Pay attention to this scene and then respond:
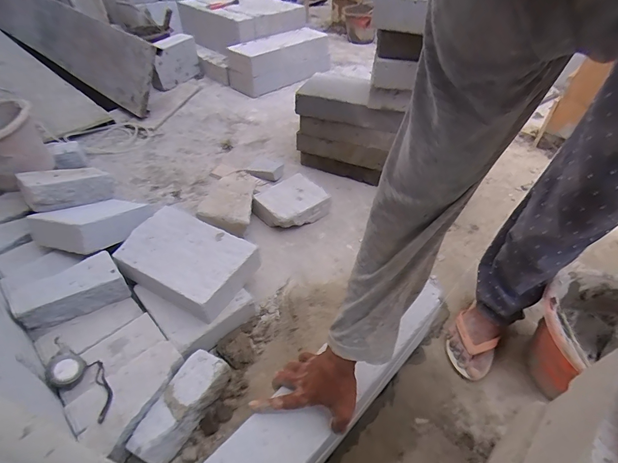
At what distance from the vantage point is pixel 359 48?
2.509 m

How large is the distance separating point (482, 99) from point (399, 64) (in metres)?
0.818

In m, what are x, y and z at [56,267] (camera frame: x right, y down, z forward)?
(-0.594, 0.085, 0.792)

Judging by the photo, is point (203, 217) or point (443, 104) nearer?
point (443, 104)

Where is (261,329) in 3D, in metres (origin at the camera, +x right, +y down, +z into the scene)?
(-0.116, 0.241, 0.823)

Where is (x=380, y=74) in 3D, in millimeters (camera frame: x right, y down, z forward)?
(202, -442, 945)

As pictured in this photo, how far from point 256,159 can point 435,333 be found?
0.958 metres

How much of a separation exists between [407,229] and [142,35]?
251.1 cm

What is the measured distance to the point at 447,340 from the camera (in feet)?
2.684

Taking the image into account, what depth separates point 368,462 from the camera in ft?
2.106

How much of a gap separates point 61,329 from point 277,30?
190.1 centimetres

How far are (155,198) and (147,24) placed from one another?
171.8cm

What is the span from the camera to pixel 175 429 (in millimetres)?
610

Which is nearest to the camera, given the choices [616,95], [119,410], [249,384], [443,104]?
[443,104]

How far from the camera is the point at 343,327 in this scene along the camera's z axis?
446 mm

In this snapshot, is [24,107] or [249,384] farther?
[24,107]

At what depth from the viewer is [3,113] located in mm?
1083

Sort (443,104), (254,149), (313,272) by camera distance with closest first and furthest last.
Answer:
(443,104), (313,272), (254,149)

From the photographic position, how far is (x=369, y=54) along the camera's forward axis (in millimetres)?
2375

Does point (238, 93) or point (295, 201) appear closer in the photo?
point (295, 201)

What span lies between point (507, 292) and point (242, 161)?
3.460ft

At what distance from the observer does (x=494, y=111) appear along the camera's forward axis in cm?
23.0

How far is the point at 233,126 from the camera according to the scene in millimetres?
1642
